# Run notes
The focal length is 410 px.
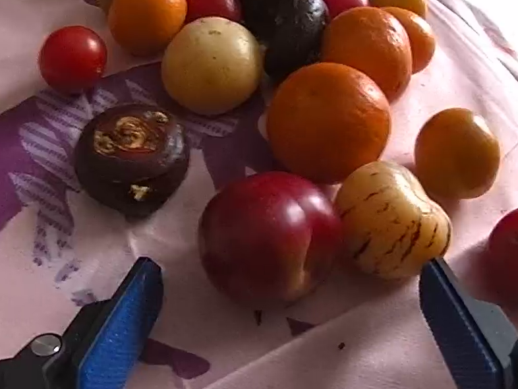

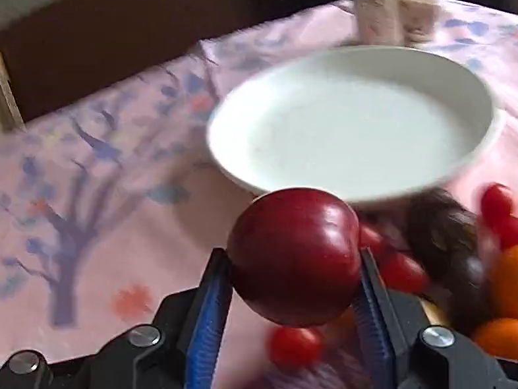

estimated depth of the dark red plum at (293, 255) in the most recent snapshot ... 10 cm.
